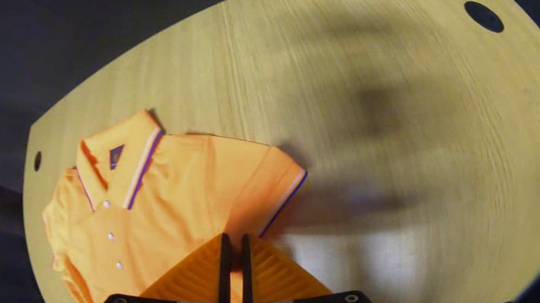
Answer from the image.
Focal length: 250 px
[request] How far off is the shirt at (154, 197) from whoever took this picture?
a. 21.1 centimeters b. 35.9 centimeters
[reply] a.
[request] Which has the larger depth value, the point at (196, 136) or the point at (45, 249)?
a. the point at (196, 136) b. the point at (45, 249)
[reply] b.
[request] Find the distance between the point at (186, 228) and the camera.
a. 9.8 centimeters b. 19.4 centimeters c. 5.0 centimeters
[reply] b.
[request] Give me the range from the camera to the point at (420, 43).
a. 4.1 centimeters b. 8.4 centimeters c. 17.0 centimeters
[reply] c.
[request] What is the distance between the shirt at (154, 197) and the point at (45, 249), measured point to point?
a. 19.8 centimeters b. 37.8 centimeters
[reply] b.
